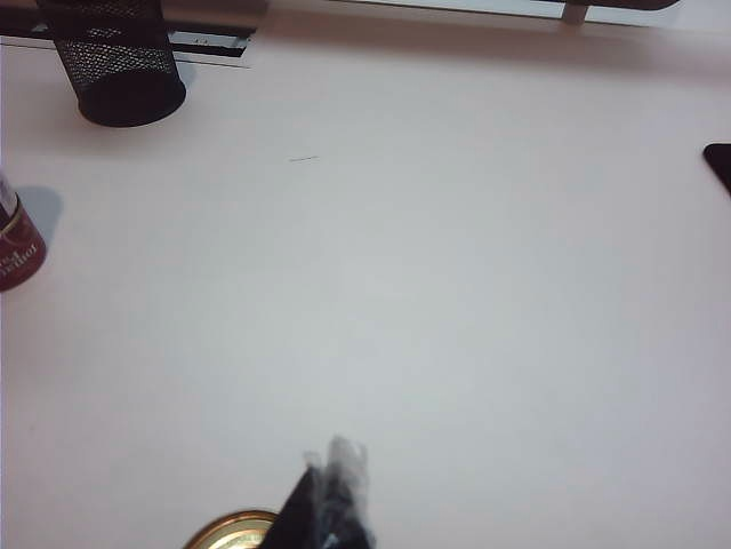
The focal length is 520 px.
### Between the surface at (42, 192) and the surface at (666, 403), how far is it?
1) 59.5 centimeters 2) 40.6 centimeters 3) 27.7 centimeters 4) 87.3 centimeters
2)

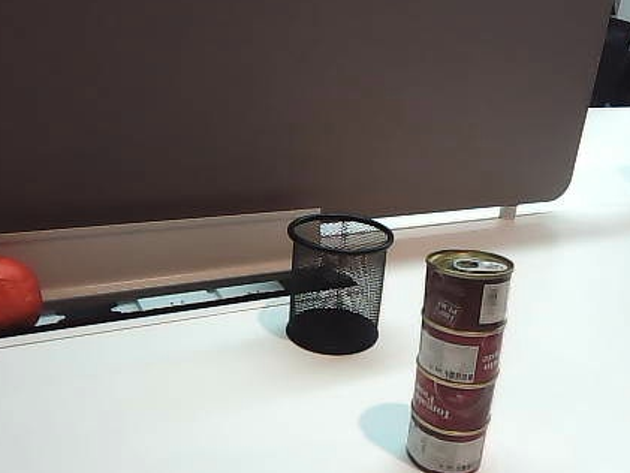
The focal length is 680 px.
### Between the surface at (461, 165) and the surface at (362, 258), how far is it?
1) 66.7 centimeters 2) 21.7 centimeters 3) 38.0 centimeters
3)

